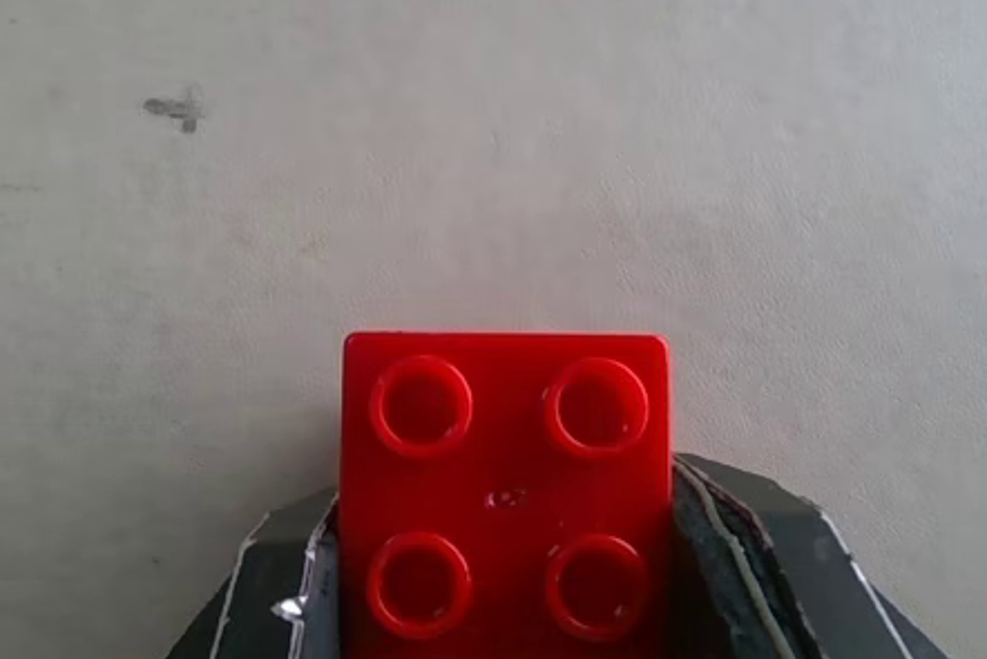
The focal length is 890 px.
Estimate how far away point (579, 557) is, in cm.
8.1
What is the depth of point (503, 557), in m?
0.082
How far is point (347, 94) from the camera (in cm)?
12.9
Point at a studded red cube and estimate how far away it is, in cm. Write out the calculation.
Location: (505, 468)
Opposite edges: (340, 499), (671, 499)
Size in the image = 671 - 340 = 331 px
Physical size ~ 3.1 cm
Depth = focal length * physical size / size in the image = 890 * 3.1 / 331 = 8.3 cm
